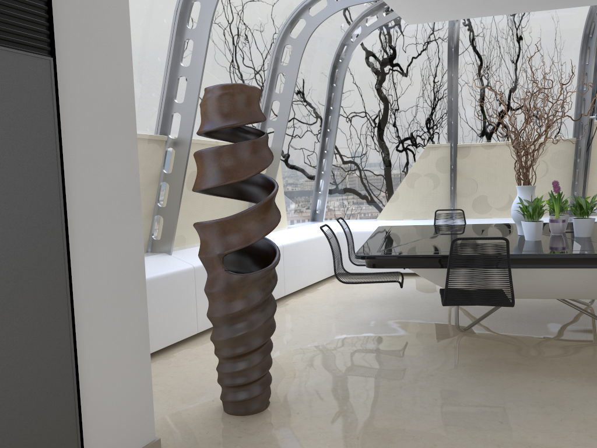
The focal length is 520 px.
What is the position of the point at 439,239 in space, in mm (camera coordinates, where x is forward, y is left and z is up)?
(4464, -1216, -133)

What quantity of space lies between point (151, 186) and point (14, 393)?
264 cm

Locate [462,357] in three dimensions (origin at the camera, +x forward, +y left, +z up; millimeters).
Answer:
(3704, -1171, -954)

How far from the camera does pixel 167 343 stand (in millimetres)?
4053

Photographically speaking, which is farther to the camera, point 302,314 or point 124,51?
point 302,314

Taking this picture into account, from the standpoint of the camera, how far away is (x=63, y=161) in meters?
2.06

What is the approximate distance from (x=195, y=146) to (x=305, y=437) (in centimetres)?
290

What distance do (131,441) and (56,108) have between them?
1.52 metres

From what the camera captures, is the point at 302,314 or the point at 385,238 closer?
the point at 385,238

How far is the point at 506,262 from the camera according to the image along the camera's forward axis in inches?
127

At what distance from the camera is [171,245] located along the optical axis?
4.43 metres

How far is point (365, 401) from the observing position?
3.02m

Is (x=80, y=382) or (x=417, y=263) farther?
(x=417, y=263)

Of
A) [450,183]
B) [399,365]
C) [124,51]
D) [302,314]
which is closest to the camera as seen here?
[124,51]

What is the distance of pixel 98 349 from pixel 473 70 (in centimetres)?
584

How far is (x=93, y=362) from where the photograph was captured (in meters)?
2.21

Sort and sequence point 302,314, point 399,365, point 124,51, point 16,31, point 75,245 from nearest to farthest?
point 16,31, point 75,245, point 124,51, point 399,365, point 302,314

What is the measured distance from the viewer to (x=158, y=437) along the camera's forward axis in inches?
100

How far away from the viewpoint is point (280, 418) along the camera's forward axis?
9.31 ft

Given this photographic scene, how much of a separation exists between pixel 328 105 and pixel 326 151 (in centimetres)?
64

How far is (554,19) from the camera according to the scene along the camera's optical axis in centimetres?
600

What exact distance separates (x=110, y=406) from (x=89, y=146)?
3.74 ft

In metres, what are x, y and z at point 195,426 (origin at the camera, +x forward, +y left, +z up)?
(2.78, 0.55, -1.09)
